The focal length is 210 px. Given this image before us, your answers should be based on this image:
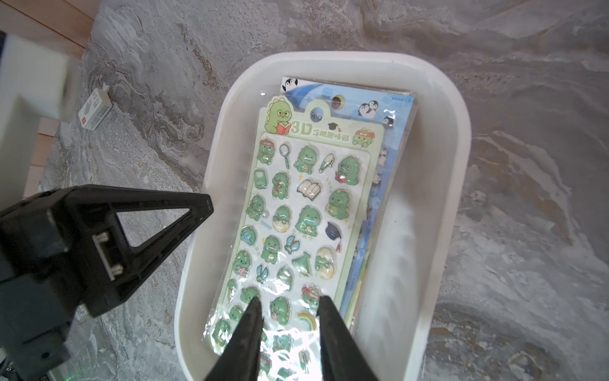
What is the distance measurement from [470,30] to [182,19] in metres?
0.334

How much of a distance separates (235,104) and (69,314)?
0.487ft

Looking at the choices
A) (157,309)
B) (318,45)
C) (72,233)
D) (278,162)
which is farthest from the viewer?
(157,309)

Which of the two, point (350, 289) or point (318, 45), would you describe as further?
point (318, 45)

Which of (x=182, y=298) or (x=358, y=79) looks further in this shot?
(x=182, y=298)

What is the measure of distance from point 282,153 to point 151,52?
29.4cm

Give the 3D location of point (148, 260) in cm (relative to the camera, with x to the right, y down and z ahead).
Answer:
(-9.3, 4.3, 13.6)

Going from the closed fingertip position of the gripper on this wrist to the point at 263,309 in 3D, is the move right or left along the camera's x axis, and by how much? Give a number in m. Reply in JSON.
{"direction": "left", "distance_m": 0.024}

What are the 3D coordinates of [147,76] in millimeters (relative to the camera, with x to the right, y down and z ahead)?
(-215, -152, 313)

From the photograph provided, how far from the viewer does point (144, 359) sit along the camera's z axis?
27.1cm

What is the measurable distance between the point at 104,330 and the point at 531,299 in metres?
0.476

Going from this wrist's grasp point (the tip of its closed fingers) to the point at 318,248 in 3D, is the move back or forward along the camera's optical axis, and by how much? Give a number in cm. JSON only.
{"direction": "forward", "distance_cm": 5.8}

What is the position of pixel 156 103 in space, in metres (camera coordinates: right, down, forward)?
(-0.194, -0.112, 0.302)

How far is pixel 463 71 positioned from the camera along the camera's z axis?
6.63 inches

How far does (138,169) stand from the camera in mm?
306

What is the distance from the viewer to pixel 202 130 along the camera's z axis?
0.878 feet

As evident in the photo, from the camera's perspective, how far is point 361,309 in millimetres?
172

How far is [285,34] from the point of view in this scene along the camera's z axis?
23.2cm

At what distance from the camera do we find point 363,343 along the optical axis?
164 millimetres

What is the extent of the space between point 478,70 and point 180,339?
0.996ft

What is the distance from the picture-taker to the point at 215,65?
26.6cm

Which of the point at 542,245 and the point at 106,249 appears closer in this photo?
the point at 106,249

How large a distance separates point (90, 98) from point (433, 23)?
0.468 m

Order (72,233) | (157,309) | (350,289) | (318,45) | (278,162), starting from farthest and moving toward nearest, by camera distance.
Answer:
(157,309), (318,45), (278,162), (350,289), (72,233)

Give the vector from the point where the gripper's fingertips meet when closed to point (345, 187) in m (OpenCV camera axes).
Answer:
(0.035, -0.051, 0.053)

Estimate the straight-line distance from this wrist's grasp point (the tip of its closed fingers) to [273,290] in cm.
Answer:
7.3

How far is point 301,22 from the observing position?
226mm
